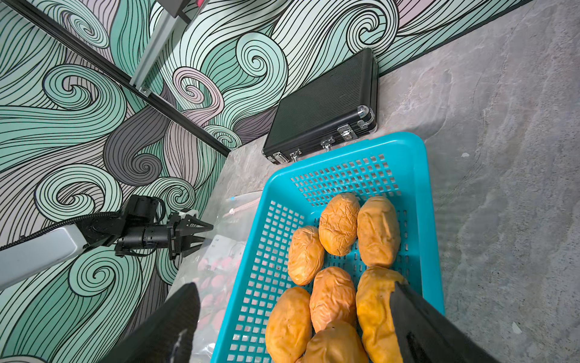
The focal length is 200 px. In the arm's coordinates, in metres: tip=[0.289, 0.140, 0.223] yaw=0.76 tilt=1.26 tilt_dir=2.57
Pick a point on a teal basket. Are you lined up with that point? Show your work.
Teal basket: at (379, 167)
Spot straight below the gripper: (419, 341)
Gap right in the image ≈ 0.032 m, ignoring height (the point only appears left of the landing spot because of the viewpoint)
Gap up in the image ≈ 0.177 m
Image right, in the arm's axes = (cos(yaw), sin(yaw)) = (cos(0.76), sin(0.76)) = (0.725, 0.689)
Image up, in the arm's axes = (-sin(yaw), cos(yaw)) = (-0.689, 0.725)
Move = gap right × image right + gap up × image up = 0.032 × (0.725, 0.689) + 0.177 × (-0.689, 0.725) = (-0.099, 0.150) m
New position = tip + move = (0.289, 0.140) + (-0.099, 0.150) = (0.190, 0.290) m
Distance to move = √((-0.099)² + 0.150²) = 0.180 m
Lined up (within 0.02 m)? 0.180 ≥ 0.02, so no
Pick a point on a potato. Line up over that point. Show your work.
Potato: at (288, 329)
Spot straight below the gripper: (419, 341)
Gap right in the image ≈ -0.143 m
Gap up in the image ≈ 0.015 m
Image right, in the arm's axes = (cos(yaw), sin(yaw)) = (cos(0.76), sin(0.76)) = (0.725, 0.689)
Image up, in the arm's axes = (-sin(yaw), cos(yaw)) = (-0.689, 0.725)
Move = gap right × image right + gap up × image up = -0.143 × (0.725, 0.689) + 0.015 × (-0.689, 0.725) = (-0.114, -0.088) m
New position = tip + move = (0.289, 0.140) + (-0.114, -0.088) = (0.175, 0.052) m
Distance to move = √((-0.114)² + (-0.088)²) = 0.144 m
Already lined up (within 0.02 m)? 0.144 ≥ 0.02, so no
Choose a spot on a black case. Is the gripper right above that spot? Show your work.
Black case: at (325, 114)
Spot straight below the gripper: (419, 341)
Gap right in the image ≈ -0.037 m
Gap up in the image ≈ 0.369 m
Image right, in the arm's axes = (cos(yaw), sin(yaw)) = (cos(0.76), sin(0.76)) = (0.725, 0.689)
Image up, in the arm's axes = (-sin(yaw), cos(yaw)) = (-0.689, 0.725)
Move = gap right × image right + gap up × image up = -0.037 × (0.725, 0.689) + 0.369 × (-0.689, 0.725) = (-0.281, 0.242) m
New position = tip + move = (0.289, 0.140) + (-0.281, 0.242) = (0.008, 0.382) m
Distance to move = √((-0.281)² + 0.242²) = 0.371 m
Lined up (within 0.02 m)? 0.371 ≥ 0.02, so no
